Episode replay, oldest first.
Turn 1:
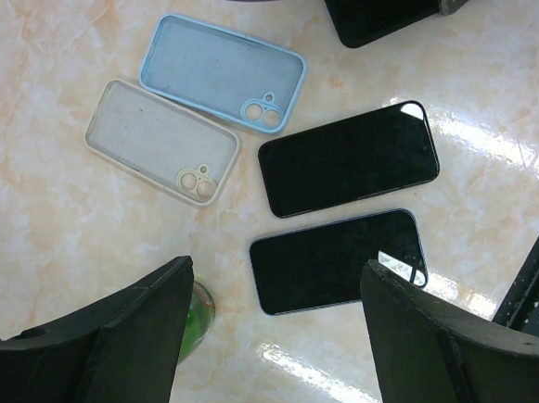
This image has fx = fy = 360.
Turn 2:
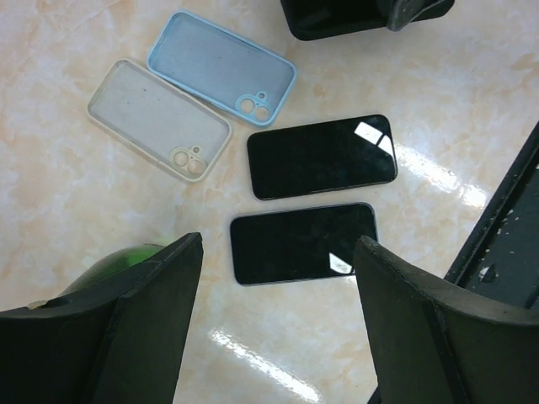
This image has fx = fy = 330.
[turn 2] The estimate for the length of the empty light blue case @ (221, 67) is 15.4 cm.
